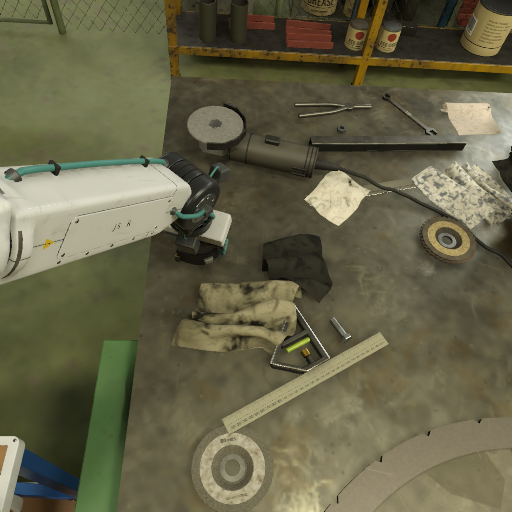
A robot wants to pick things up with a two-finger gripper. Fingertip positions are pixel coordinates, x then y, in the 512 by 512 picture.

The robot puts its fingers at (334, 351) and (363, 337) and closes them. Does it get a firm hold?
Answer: No

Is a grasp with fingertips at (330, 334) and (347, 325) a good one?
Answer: Yes

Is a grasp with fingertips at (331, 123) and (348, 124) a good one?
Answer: No

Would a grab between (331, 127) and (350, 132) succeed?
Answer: Yes

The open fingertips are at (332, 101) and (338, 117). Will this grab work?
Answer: Yes

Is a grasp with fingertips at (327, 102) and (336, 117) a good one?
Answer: Yes

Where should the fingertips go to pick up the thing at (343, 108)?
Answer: [[324, 99], [337, 120]]

